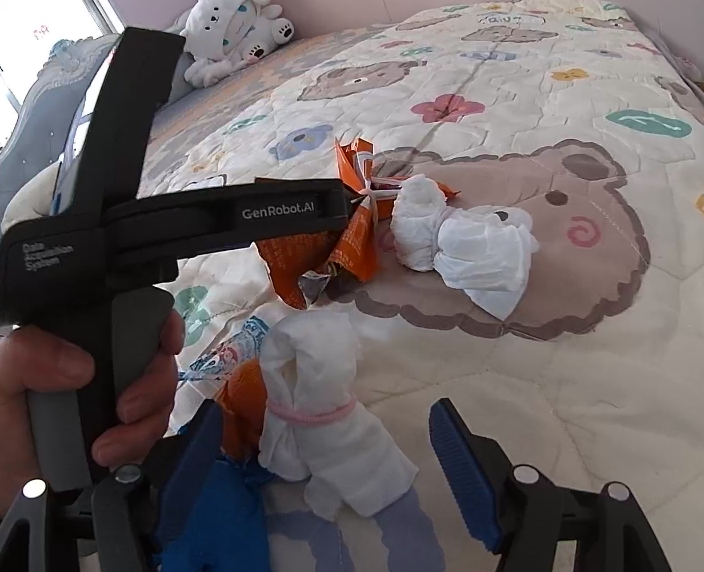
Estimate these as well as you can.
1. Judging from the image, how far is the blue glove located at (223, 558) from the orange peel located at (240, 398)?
about 7.2 centimetres
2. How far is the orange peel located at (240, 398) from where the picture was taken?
about 14.2 centimetres
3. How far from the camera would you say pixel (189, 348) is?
about 21.6 centimetres
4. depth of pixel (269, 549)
about 11.2 centimetres
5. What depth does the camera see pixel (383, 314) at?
about 18.5 centimetres
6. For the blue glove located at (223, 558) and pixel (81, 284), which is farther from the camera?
the blue glove located at (223, 558)
